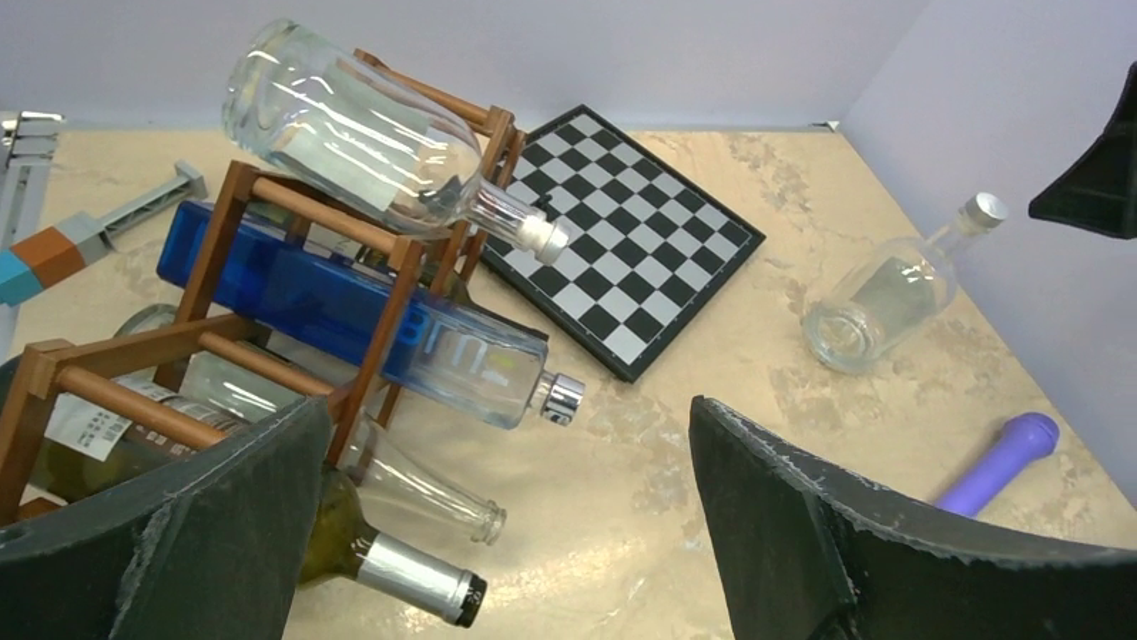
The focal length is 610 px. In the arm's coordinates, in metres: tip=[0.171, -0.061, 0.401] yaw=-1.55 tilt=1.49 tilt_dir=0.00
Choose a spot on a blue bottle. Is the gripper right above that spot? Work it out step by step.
Blue bottle: at (463, 358)
Going straight down, the gripper lands at: (431, 605)
Gap right in the picture ≈ 0.005 m
Gap up in the picture ≈ 0.155 m
Picture right, in the arm's axes = (cos(yaw), sin(yaw)) = (cos(-1.55), sin(-1.55)) = (0.021, -1.000)
Picture up, in the arm's axes = (-sin(yaw), cos(yaw)) = (1.000, 0.021)
Move = gap right × picture right + gap up × picture up = 0.005 × (0.021, -1.000) + 0.155 × (1.000, 0.021) = (0.155, -0.002) m
New position = tip + move = (0.171, -0.061) + (0.155, -0.002) = (0.326, -0.063) m
Distance to move = √(0.155² + (-0.002)²) = 0.155 m
Lined up (within 0.02 m)? 0.155 ≥ 0.02, so no
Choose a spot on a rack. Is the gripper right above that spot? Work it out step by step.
Rack: at (60, 368)
Going straight down, the gripper lands at: (431, 605)
Gap right in the picture ≈ -0.184 m
Gap up in the picture ≈ 0.076 m
Picture right, in the arm's axes = (cos(yaw), sin(yaw)) = (cos(-1.55), sin(-1.55)) = (0.021, -1.000)
Picture up, in the arm's axes = (-sin(yaw), cos(yaw)) = (1.000, 0.021)
Move = gap right × picture right + gap up × picture up = -0.184 × (0.021, -1.000) + 0.076 × (1.000, 0.021) = (0.072, 0.186) m
New position = tip + move = (0.171, -0.061) + (0.072, 0.186) = (0.243, 0.125) m
Distance to move = √(0.072² + 0.186²) = 0.199 m
Lined up (within 0.02 m)? 0.199 ≥ 0.02, so no
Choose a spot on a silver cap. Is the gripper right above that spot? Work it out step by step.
Silver cap: at (564, 396)
Going straight down, the gripper lands at: (431, 605)
Gap right in the picture ≈ 0.078 m
Gap up in the picture ≈ 0.137 m
Picture right, in the arm's axes = (cos(yaw), sin(yaw)) = (cos(-1.55), sin(-1.55)) = (0.021, -1.000)
Picture up, in the arm's axes = (-sin(yaw), cos(yaw)) = (1.000, 0.021)
Move = gap right × picture right + gap up × picture up = 0.078 × (0.021, -1.000) + 0.137 × (1.000, 0.021) = (0.139, -0.075) m
New position = tip + move = (0.171, -0.061) + (0.139, -0.075) = (0.310, -0.136) m
Distance to move = √(0.139² + (-0.075)²) = 0.158 m
Lined up (within 0.02 m)? 0.158 ≥ 0.02, so no
